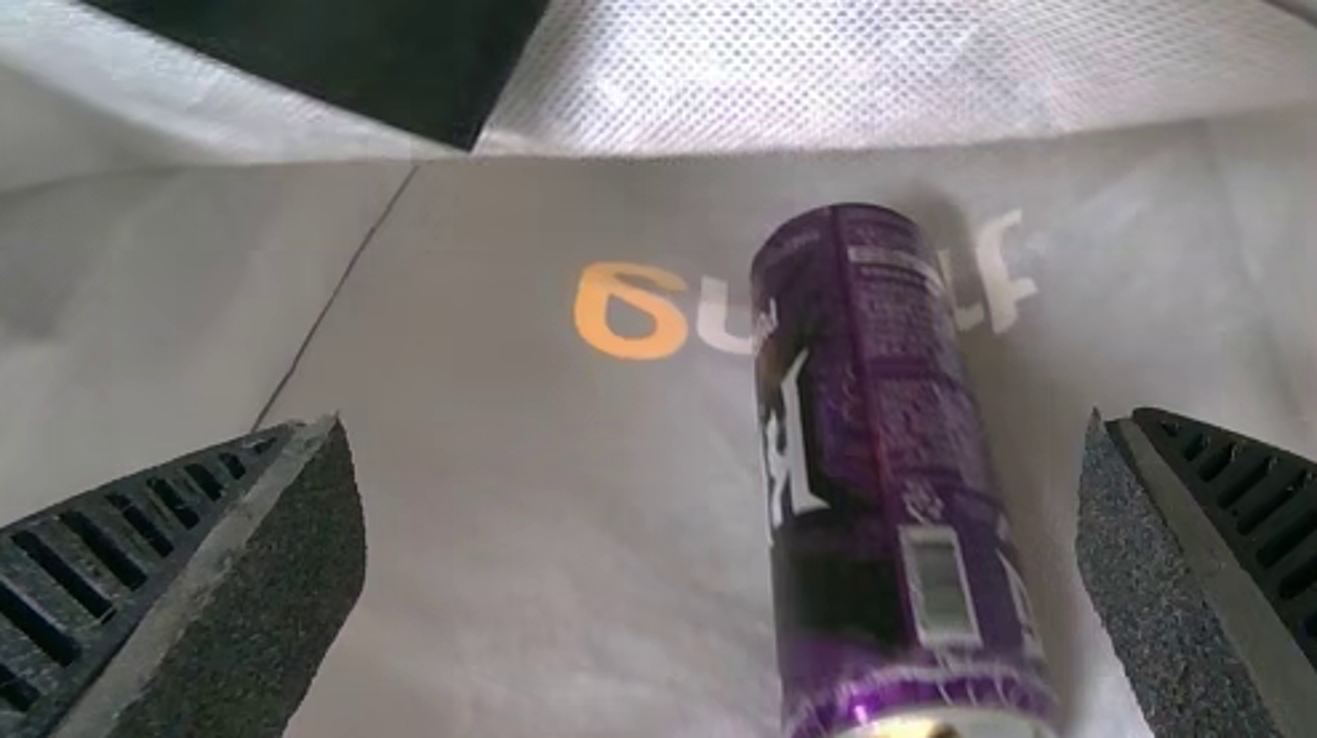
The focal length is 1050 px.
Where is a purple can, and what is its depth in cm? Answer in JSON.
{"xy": [910, 656], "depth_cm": 20.8}
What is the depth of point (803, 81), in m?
0.135
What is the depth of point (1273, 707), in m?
0.071
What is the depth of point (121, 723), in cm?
7.0
